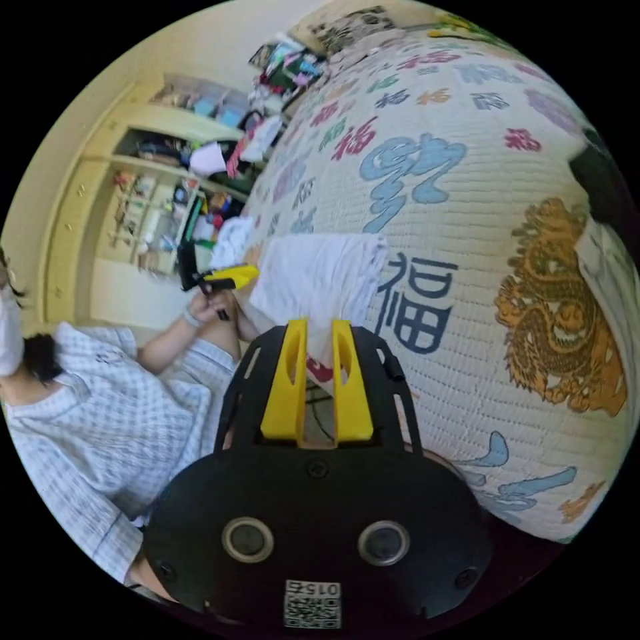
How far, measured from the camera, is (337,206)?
0.262m

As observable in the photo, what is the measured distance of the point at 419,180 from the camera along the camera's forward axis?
0.526 ft

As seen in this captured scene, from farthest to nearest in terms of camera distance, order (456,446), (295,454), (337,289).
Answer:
(337,289) → (456,446) → (295,454)

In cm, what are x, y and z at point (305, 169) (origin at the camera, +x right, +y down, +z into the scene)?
(-3.8, -38.8, 37.5)

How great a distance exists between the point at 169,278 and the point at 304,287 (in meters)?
2.605

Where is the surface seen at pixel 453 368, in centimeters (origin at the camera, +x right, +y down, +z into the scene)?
(10.7, 3.5, 12.8)

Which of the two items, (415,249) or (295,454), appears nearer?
(295,454)

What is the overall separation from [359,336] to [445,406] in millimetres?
104

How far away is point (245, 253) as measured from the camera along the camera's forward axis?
23.91 inches

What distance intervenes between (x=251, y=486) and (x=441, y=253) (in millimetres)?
201

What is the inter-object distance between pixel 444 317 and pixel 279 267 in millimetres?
320

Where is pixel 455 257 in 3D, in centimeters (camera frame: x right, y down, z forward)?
(11.8, -5.9, 13.4)

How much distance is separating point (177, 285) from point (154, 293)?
1.208 ft

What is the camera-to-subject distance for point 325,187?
11.62 inches

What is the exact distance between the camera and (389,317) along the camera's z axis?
0.593ft

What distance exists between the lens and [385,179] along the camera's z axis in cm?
19.7

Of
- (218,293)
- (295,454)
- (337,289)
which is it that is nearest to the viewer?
(295,454)

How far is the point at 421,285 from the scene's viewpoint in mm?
158

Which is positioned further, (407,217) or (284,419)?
(407,217)

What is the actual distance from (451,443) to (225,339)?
60.9 cm

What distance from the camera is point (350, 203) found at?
0.792 ft

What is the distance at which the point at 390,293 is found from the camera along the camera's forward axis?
7.18 inches

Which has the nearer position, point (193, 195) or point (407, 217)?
point (407, 217)
